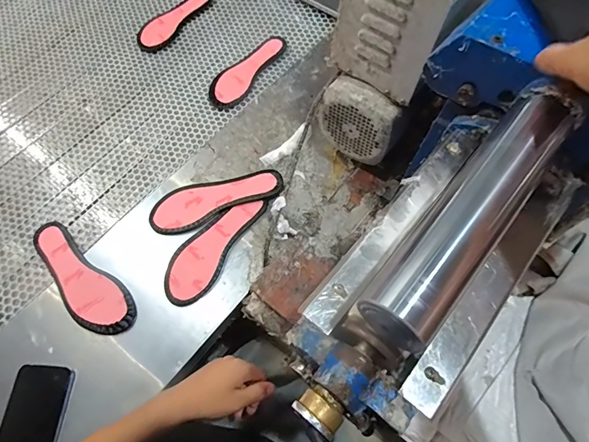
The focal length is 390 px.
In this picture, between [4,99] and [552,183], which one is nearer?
[552,183]

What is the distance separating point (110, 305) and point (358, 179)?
46.1 centimetres

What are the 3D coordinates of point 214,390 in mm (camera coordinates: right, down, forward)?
(-103, 215, 486)

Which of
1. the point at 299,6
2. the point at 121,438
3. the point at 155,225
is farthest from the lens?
the point at 299,6

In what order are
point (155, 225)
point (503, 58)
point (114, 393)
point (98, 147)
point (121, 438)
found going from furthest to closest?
1. point (98, 147)
2. point (155, 225)
3. point (114, 393)
4. point (121, 438)
5. point (503, 58)

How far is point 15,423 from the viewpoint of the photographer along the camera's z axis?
1.670 ft

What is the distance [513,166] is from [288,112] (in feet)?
1.703

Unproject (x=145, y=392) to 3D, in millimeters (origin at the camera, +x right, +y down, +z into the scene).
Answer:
(-211, 242, 534)

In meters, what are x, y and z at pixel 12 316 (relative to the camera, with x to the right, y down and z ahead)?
(-0.462, 0.155, 0.606)

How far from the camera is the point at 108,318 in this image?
0.572 metres

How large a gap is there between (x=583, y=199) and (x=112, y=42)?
0.937 meters

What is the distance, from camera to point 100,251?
63.5 cm

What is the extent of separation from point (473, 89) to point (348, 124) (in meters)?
0.239

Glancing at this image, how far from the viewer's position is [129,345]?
1.875 ft

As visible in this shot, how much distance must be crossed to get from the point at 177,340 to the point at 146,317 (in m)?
0.062

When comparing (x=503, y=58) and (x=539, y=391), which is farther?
(x=539, y=391)

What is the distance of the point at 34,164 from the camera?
2.411ft

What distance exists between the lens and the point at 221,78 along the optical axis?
2.774 ft

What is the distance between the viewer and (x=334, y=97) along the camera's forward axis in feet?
1.998

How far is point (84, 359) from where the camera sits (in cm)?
55.9

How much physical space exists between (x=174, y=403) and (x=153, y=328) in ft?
0.482

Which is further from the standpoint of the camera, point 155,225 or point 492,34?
point 155,225

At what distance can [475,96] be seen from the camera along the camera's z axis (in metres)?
0.418
